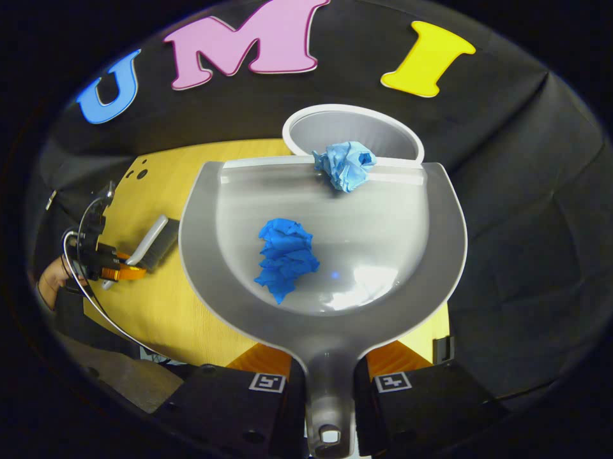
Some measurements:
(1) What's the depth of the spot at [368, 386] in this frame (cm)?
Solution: About 5.8 cm
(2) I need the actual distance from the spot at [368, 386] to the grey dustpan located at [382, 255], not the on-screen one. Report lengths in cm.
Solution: About 10.4 cm
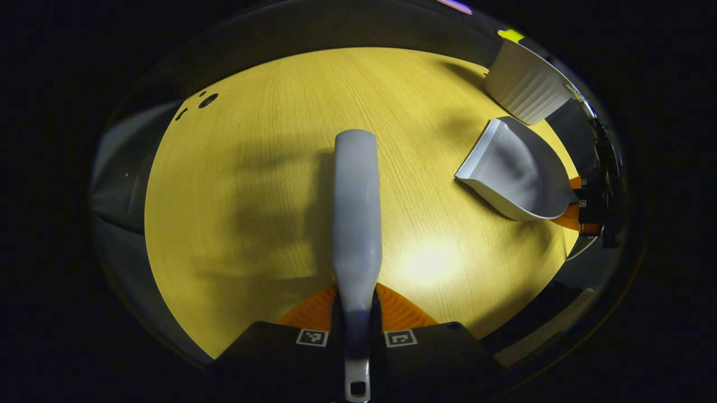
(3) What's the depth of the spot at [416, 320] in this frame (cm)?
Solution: About 7.2 cm
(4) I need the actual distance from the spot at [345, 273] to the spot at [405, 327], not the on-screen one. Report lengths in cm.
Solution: About 4.6 cm
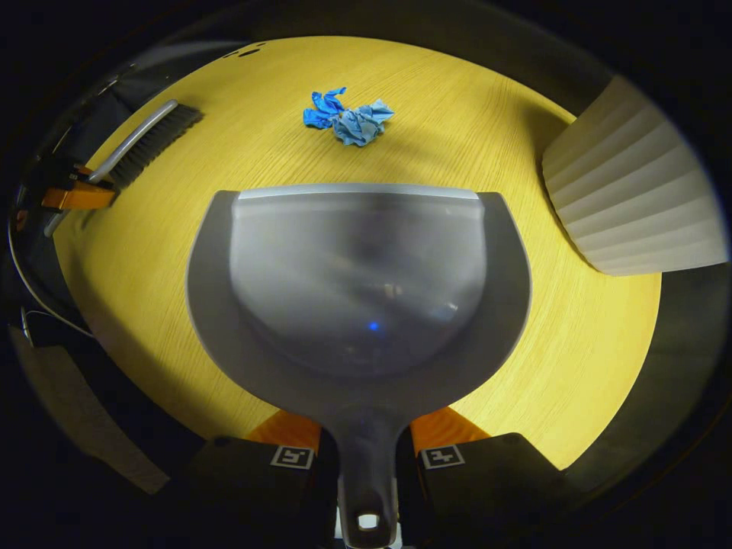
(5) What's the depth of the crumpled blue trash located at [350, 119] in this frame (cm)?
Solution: About 15.6 cm
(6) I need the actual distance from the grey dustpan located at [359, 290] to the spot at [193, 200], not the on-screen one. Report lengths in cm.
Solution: About 17.1 cm
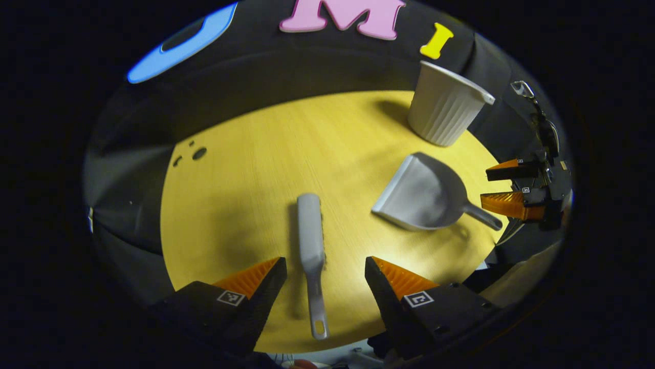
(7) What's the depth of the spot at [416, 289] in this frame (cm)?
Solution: About 7.0 cm
